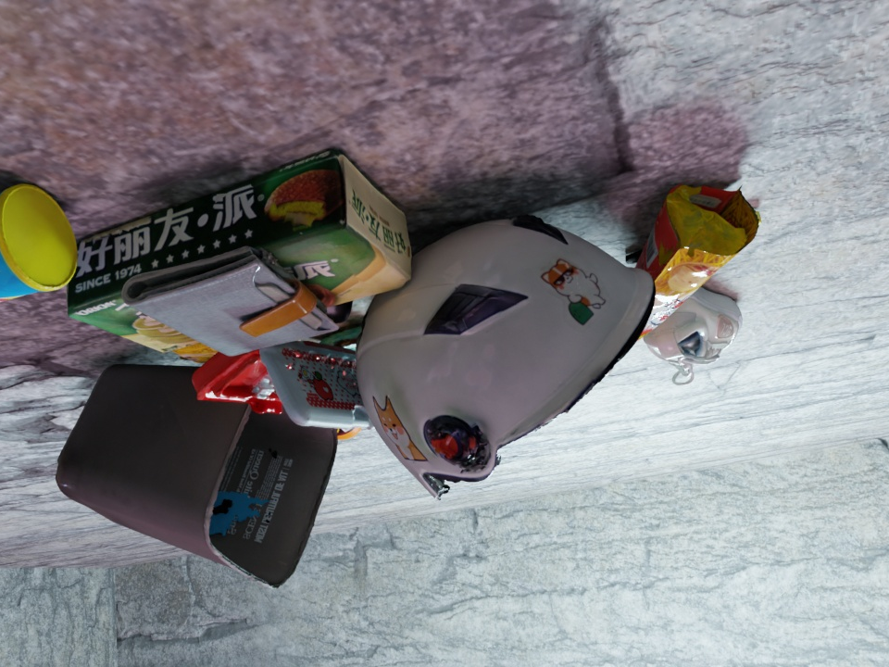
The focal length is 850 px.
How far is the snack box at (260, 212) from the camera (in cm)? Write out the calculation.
Opposite edges: (78, 320), (397, 207)
Physical size parallel to the image plane ≈ 25.5 cm
Size in pixels = √((397 − 78)² + (320 − 207)²) = 338 px
Depth = focal length × physical size ÷ size in pixels = 850 × 25.5 ÷ 338 = 64.1 cm
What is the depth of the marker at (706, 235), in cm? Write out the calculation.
Opposite edges: (650, 233), (756, 233)
Physical size parallel to the image plane ≈ 9.7 cm
Size in pixels = 756 − 650 = 106 px
Depth = focal length × physical size ÷ size in pixels = 850 × 9.7 ÷ 106 = 77.8 cm
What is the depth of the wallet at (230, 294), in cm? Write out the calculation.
Opposite edges: (123, 290), (338, 328)
Physical size parallel to the image plane ≈ 15.4 cm
Size in pixels = √((338 − 123)² + (328 − 290)²) = 218 px
Depth = focal length × physical size ÷ size in pixels = 850 × 15.4 ÷ 218 = 60.0 cm
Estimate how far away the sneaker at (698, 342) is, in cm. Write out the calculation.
Opposite edges: (663, 360), (734, 300)
Physical size parallel to the image plane ≈ 10.4 cm
Size in pixels = √((734 − 663)² + (360 − 300)²) = 93 px
Depth = focal length × physical size ÷ size in pixels = 850 × 10.4 ÷ 93 = 95.1 cm
